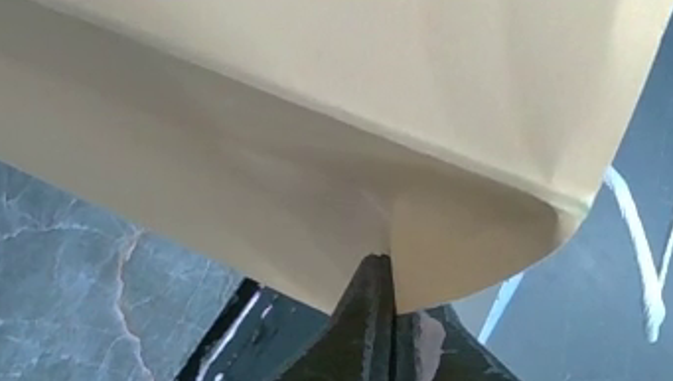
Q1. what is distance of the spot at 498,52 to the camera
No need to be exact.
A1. 0.10m

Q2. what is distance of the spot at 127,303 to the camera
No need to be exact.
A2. 0.33m

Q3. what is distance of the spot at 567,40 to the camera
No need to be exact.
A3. 0.10m

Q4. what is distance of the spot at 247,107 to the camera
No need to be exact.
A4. 0.11m

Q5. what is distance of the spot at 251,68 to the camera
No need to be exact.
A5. 0.10m

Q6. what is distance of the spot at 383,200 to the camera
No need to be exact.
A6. 0.12m

